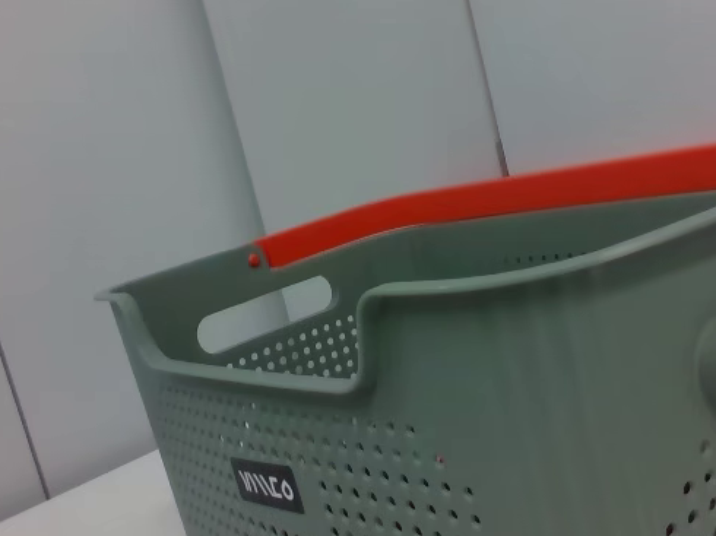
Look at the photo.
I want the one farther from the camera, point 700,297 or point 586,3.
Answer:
Farther: point 586,3
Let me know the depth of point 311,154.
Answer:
The depth is 30.4 inches.
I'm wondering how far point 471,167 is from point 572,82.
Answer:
Somewhere around 4.3 inches.
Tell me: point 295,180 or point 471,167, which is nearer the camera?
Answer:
Point 471,167 is closer.
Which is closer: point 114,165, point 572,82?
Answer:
It looks like point 572,82 is nearer.
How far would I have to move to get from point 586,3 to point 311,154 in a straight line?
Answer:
Roughly 13.1 inches in a straight line.
